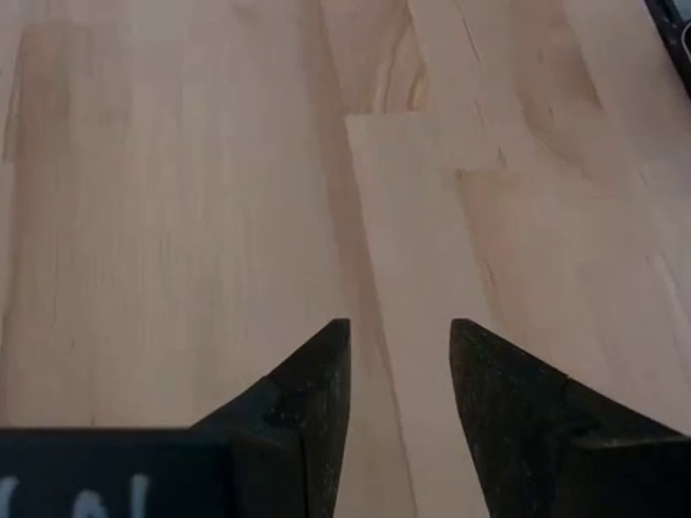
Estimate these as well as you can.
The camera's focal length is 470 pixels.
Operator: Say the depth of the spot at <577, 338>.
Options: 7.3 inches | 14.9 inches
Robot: 7.3 inches
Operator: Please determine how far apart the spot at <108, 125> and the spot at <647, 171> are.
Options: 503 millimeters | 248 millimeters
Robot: 248 millimeters
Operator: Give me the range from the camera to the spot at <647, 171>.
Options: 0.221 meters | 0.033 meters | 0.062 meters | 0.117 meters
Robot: 0.221 meters
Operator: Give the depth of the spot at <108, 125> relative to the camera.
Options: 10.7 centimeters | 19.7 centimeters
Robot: 19.7 centimeters
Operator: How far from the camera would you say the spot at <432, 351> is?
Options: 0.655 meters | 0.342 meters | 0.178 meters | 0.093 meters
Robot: 0.178 meters
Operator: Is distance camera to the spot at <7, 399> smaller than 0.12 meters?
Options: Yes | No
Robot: No
